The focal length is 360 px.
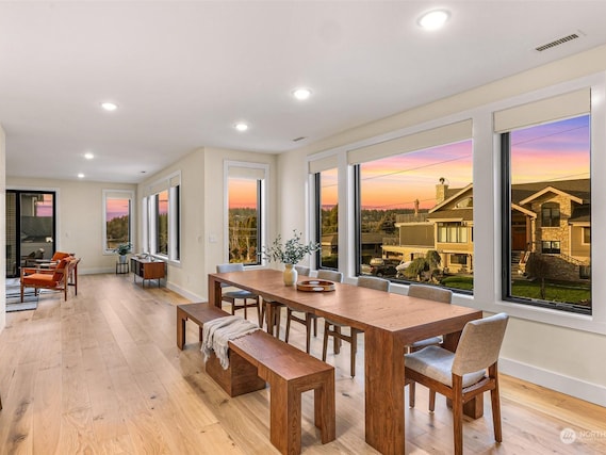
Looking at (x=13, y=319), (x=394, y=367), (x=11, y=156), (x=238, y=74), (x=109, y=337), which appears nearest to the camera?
(x=394, y=367)

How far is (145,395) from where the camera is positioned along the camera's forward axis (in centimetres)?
278

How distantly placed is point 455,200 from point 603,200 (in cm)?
130

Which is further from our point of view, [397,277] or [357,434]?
[397,277]

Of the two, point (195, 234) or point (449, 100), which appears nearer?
point (449, 100)

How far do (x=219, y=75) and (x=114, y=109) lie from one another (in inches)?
60.4

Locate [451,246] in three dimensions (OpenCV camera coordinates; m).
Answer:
(1.56, 0.20, 3.83)

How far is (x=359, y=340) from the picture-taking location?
410 cm

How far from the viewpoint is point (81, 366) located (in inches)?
132

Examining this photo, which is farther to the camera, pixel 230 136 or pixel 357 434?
pixel 230 136

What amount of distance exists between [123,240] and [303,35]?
381 inches

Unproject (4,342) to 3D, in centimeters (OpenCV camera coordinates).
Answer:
(-335, 129, 400)

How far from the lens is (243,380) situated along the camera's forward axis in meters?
2.82

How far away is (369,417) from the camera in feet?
7.09

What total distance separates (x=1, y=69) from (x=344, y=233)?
384 centimetres

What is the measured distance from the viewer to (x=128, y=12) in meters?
2.09

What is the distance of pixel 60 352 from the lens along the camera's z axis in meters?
3.73

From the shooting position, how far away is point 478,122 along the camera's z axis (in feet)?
10.9

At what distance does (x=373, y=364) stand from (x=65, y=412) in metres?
2.19

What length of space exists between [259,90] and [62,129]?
9.71 feet

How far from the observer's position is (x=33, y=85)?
318 cm

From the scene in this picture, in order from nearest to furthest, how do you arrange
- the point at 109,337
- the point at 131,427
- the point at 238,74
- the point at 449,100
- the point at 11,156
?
the point at 131,427 < the point at 238,74 < the point at 449,100 < the point at 109,337 < the point at 11,156

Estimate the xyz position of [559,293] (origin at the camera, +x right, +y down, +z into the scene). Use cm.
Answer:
(212, 54, 300)
